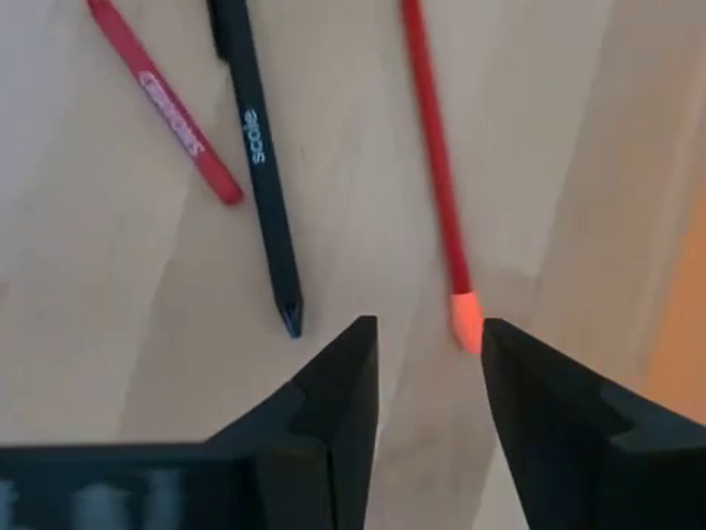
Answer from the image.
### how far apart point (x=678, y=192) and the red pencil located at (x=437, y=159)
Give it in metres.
Around 0.112 m.

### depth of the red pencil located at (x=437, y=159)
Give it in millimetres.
Around 183 mm.

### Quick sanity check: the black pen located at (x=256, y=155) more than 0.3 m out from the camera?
No.

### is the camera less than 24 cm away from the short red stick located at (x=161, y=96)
Yes.

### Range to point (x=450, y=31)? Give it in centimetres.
Around 18.5 cm.

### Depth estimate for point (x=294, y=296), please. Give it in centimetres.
Around 17.3 cm.

